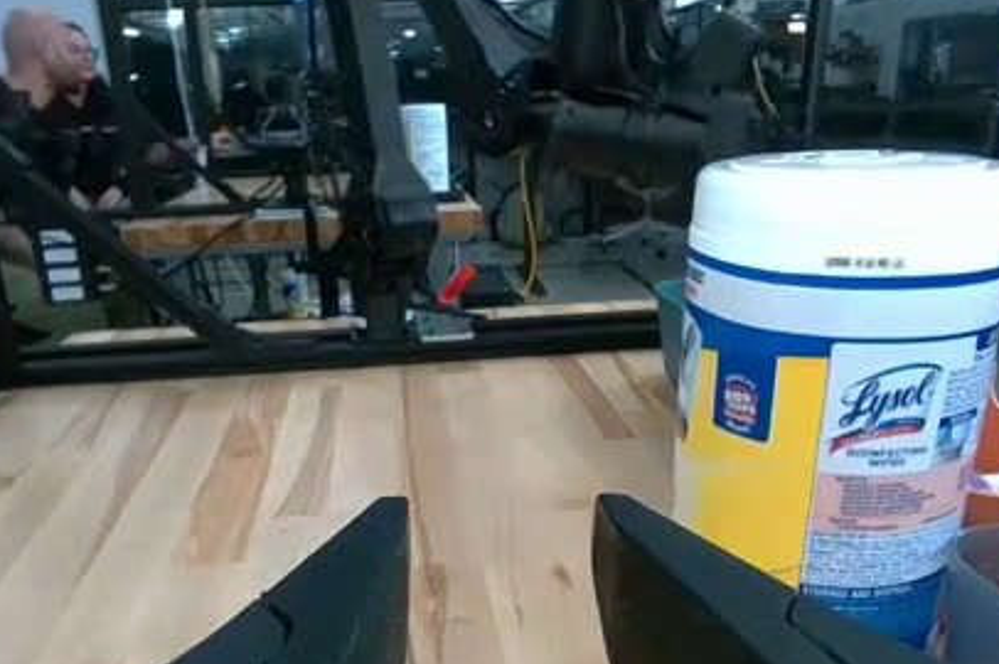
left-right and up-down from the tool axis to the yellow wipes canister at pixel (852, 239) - 8.2 cm to the right and 2.8 cm up
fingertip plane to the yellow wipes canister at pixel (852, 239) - 8.7 cm
